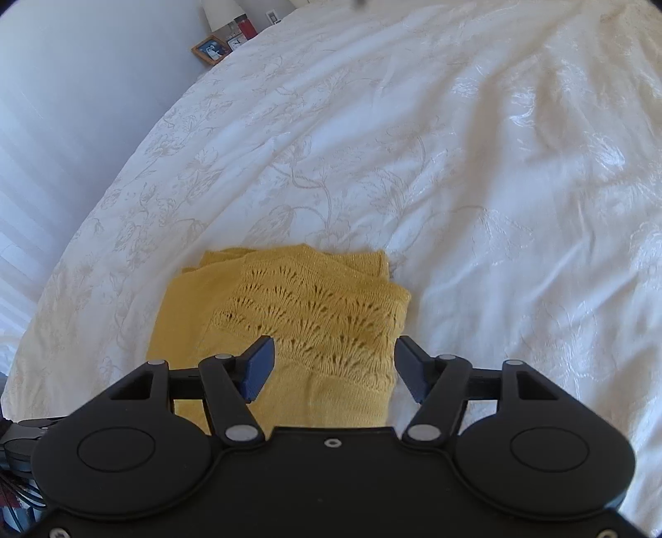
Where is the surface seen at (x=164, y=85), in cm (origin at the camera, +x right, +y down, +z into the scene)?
(-85.2, -93.5, 115.6)

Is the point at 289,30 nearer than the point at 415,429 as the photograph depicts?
No

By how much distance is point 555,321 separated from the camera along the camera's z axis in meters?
0.14

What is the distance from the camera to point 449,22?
1.317 feet

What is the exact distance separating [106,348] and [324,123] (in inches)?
14.96

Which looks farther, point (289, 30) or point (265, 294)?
point (289, 30)

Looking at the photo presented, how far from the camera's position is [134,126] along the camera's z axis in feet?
3.59

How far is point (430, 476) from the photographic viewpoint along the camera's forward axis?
0.146 ft

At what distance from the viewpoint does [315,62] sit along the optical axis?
46.4 cm

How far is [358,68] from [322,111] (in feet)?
0.42

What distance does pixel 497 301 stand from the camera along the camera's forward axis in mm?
168

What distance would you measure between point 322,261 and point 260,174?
6.39 inches

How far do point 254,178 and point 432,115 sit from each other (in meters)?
0.21

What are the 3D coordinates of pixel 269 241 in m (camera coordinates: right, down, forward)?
(-0.058, -0.028, 0.266)

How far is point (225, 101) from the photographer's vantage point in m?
0.52

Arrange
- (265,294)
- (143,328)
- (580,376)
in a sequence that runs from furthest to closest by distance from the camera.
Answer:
1. (143,328)
2. (265,294)
3. (580,376)

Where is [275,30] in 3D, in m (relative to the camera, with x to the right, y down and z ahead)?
(-0.186, -0.758, 0.730)

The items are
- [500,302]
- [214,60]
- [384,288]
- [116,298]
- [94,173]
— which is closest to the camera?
[500,302]

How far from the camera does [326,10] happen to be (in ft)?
2.31

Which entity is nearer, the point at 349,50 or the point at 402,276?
the point at 402,276

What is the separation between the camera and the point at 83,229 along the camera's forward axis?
476 millimetres

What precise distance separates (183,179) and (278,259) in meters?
0.28

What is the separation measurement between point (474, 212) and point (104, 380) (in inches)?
16.05
